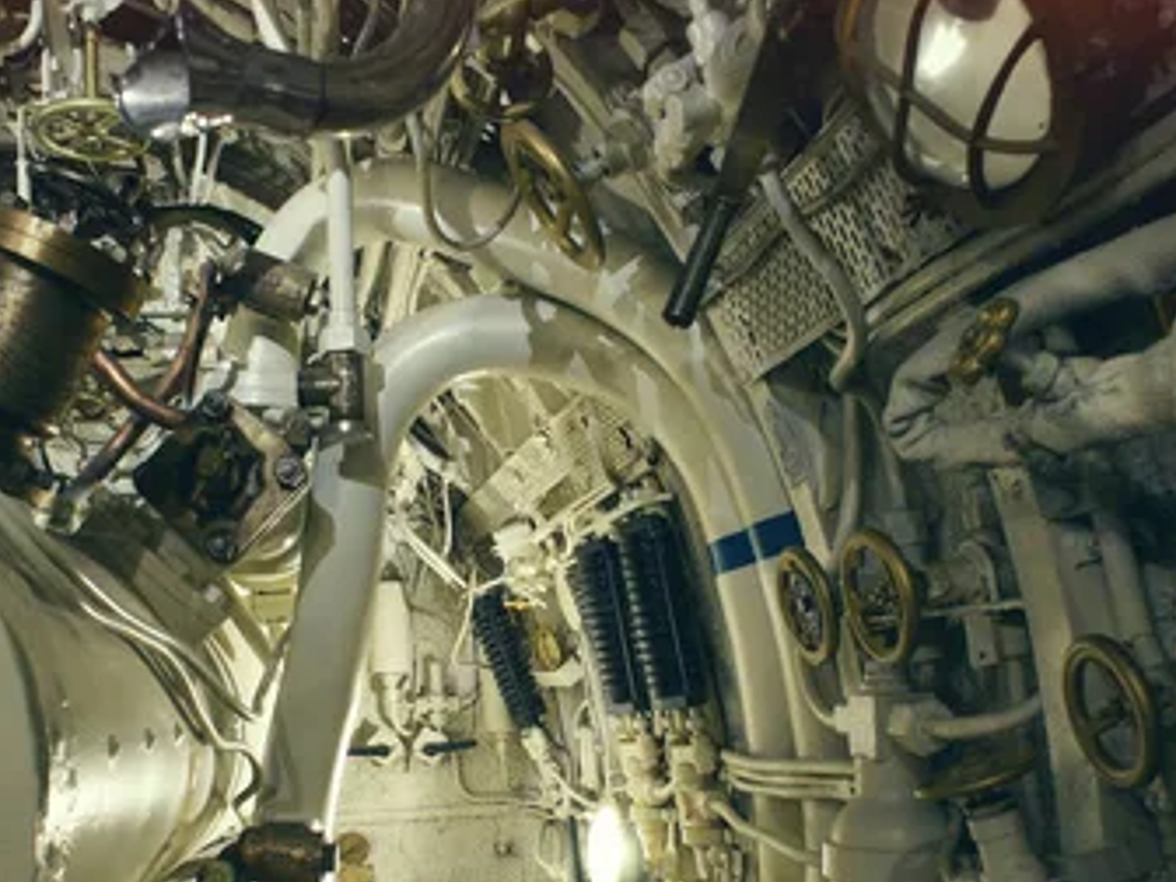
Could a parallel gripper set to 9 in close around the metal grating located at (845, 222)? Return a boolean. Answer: True
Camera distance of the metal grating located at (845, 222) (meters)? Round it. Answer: 1.56 m
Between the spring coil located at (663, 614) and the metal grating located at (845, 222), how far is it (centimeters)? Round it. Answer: 92 cm
